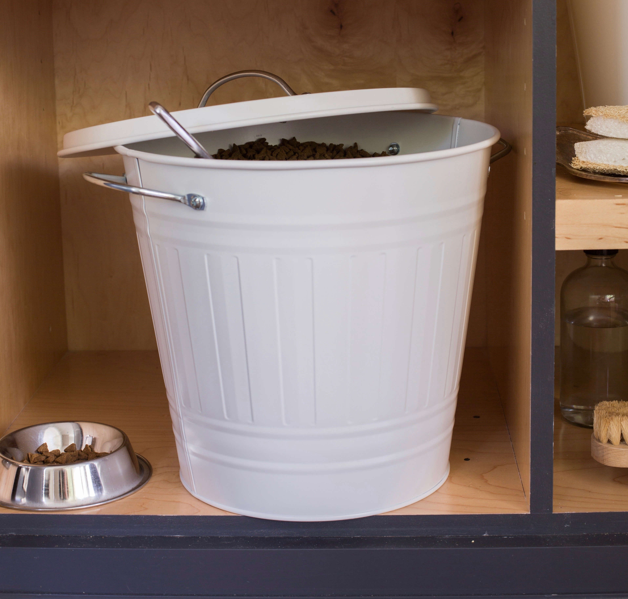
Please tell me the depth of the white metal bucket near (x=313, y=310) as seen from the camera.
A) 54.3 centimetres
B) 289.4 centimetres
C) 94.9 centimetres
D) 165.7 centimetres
C
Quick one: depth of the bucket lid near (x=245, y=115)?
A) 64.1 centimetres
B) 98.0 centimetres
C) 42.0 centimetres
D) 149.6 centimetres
B
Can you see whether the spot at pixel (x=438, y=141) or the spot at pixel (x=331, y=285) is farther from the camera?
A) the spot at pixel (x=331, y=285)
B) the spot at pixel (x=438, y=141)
B
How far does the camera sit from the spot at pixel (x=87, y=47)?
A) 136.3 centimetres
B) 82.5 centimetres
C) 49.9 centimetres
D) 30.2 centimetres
A
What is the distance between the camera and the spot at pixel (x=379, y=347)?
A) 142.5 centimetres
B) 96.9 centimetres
B
